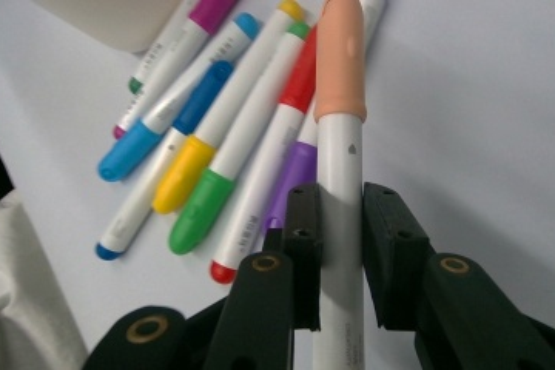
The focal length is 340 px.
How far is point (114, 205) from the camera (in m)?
0.219
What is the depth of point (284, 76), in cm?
17.5
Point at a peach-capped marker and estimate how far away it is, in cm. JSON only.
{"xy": [339, 113], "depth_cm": 9.4}
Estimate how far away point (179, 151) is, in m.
0.191
